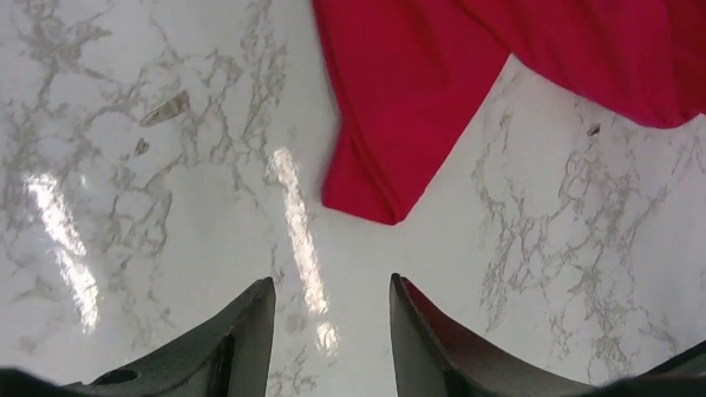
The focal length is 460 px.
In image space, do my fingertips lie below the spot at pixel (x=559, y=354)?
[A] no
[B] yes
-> A
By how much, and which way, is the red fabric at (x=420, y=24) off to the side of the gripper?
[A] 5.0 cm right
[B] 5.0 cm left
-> A
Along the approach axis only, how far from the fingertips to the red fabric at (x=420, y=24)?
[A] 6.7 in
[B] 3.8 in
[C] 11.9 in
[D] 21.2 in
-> A
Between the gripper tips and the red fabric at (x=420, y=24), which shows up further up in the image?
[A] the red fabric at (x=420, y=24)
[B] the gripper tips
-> A
